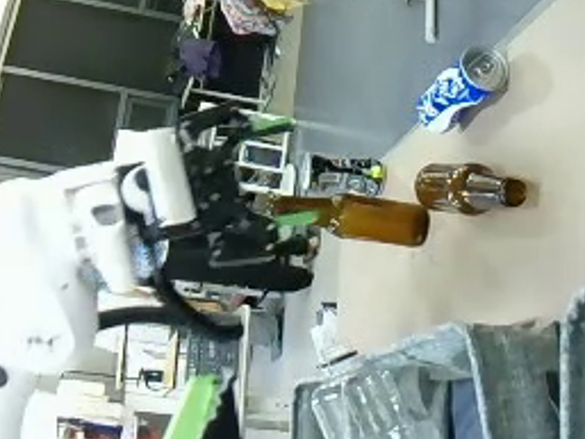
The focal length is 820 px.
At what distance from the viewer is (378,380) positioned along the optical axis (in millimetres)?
829

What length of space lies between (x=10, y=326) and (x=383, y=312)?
544 millimetres

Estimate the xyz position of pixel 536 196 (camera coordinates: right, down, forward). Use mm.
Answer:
(223, -20, 730)

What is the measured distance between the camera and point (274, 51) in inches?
263.30

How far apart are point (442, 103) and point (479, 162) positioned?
0.262ft

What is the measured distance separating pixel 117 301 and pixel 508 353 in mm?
377

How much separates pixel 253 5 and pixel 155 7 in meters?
3.676

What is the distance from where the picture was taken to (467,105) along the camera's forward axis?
84.4 cm

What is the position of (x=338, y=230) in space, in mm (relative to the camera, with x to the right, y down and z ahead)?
(53, 14, 974)

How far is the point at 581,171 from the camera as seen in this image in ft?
2.159

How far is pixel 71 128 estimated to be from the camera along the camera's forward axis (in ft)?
20.768

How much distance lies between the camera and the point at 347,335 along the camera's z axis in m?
1.243

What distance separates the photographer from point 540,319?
2.273ft

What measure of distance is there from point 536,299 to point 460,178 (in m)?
0.146

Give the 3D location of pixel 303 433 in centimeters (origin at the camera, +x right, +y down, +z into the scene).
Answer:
(1.0, 30.6, 115.2)

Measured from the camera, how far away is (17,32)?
615.5cm

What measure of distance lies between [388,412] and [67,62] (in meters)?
5.971

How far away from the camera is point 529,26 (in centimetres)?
78.0
